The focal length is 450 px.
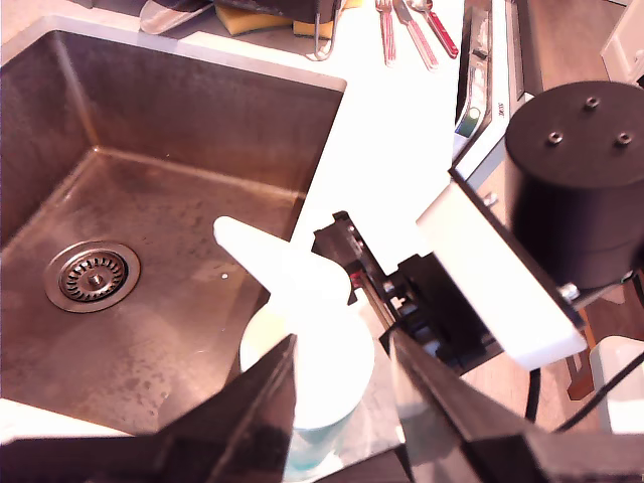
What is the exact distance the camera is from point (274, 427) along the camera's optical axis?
0.103 metres

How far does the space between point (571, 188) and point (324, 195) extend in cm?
27.5

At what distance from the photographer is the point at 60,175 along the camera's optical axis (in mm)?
673

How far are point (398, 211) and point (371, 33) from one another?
1.119 ft

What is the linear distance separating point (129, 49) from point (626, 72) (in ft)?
8.462

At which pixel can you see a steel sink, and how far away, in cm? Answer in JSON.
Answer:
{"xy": [152, 171], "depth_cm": 72.2}

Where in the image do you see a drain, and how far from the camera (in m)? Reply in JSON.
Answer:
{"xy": [92, 274], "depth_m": 0.596}

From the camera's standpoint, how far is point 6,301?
1.830ft

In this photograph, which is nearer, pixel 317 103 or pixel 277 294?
pixel 277 294

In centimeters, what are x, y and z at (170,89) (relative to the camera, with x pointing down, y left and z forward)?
(-22.0, 22.2, 62.5)

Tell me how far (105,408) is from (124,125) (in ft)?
1.367

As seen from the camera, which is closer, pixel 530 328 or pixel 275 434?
pixel 275 434

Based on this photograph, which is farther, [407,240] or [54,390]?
[54,390]

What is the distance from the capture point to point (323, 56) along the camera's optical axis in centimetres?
58.1

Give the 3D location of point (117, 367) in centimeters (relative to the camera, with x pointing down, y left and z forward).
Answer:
(13.5, 24.7, 52.4)

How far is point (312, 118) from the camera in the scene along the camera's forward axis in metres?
0.607

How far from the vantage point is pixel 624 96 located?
0.607ft

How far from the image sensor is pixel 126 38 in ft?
1.915

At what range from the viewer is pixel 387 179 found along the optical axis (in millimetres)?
452
